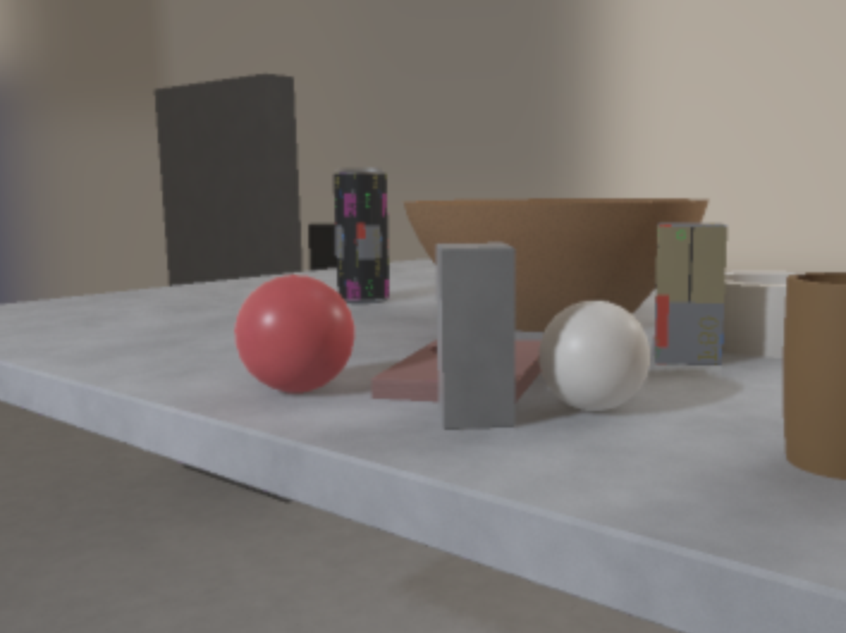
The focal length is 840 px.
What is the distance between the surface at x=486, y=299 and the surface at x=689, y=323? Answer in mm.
~196 mm

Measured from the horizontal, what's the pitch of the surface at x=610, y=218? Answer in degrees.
~72 degrees

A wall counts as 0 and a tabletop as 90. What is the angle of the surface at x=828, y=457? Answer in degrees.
~7 degrees

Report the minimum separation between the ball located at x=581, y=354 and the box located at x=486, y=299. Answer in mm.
~18 mm

